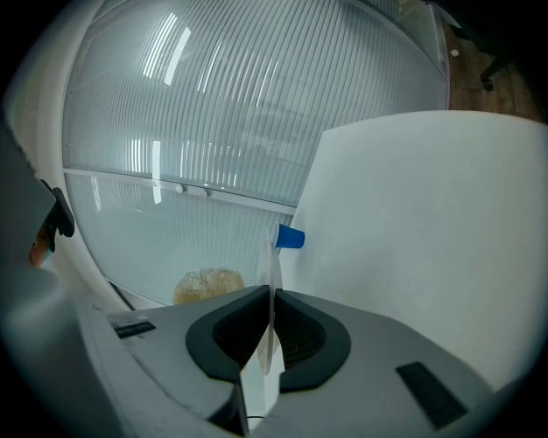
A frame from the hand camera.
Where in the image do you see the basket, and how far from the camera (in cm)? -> Basket not found
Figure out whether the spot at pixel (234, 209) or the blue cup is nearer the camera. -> The blue cup
